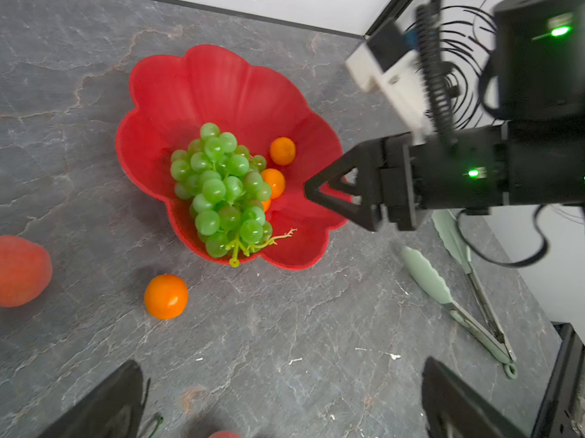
A grasp on the loose orange requires a jaw opening of about 0.032 metres.
The loose orange sits 0.227 metres from the camera.
